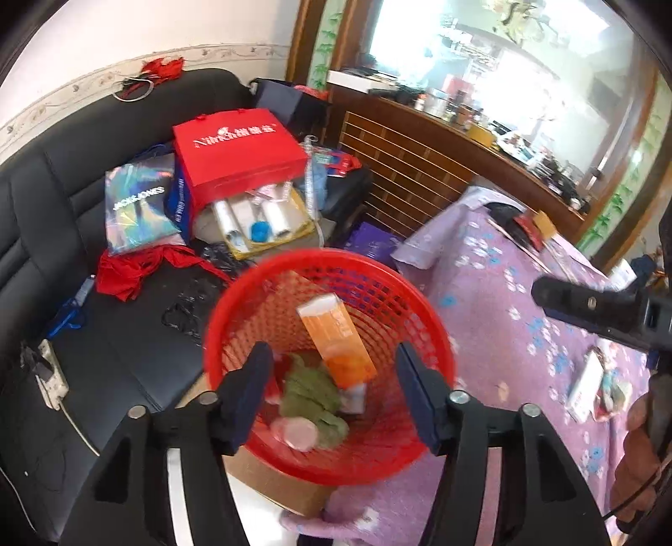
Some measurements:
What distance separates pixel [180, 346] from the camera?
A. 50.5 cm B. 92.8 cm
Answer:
A
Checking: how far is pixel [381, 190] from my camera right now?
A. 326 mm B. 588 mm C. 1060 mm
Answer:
C
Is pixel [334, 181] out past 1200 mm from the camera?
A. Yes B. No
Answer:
B
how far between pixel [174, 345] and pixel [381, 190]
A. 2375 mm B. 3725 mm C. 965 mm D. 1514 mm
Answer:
C
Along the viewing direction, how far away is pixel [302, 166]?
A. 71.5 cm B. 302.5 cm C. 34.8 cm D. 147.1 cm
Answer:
A
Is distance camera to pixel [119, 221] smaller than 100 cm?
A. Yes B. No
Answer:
A
